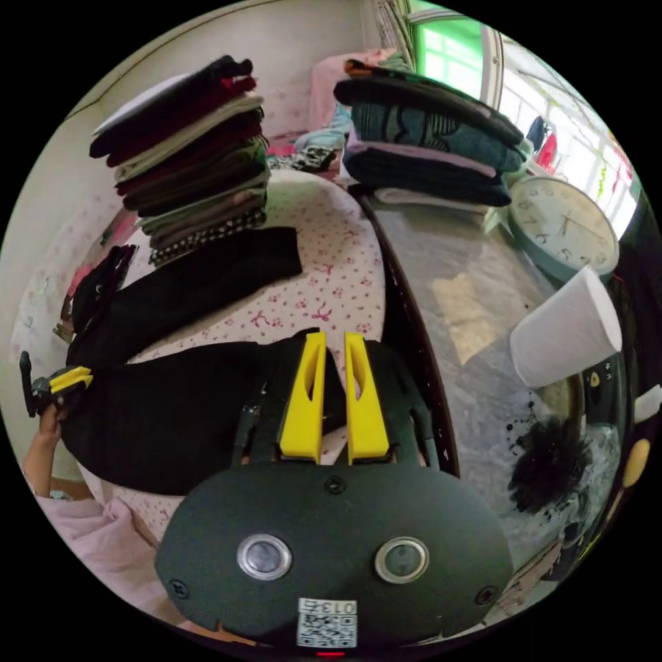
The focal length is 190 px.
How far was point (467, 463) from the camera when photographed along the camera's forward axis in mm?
166

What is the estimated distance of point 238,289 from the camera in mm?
313

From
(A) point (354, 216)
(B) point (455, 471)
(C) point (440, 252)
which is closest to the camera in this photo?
(B) point (455, 471)

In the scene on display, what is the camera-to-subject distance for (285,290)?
0.322 m

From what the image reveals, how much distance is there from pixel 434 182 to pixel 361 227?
0.186 meters

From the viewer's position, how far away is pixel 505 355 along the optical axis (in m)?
0.209

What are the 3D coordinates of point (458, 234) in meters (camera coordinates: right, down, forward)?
(0.256, -0.206, 0.310)

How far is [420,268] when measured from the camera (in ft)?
0.909

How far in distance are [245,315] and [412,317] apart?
272 mm

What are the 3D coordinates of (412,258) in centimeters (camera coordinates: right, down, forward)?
(13.0, -12.6, 28.6)

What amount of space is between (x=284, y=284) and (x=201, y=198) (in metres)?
0.317

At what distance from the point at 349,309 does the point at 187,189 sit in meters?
0.443

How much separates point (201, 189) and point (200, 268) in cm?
18.6

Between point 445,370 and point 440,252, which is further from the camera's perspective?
point 440,252

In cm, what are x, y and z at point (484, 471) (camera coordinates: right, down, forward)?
(18.6, 16.5, 15.6)

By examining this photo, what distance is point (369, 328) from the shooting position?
28.1 centimetres

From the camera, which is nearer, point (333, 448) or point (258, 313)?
point (333, 448)

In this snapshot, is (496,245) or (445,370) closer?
(445,370)

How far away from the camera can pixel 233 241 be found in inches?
14.48

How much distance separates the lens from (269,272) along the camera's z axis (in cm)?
31.8

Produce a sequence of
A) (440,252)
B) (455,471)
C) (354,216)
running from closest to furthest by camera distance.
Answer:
(455,471), (440,252), (354,216)

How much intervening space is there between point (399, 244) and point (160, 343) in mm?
497

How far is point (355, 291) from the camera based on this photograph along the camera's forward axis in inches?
12.21
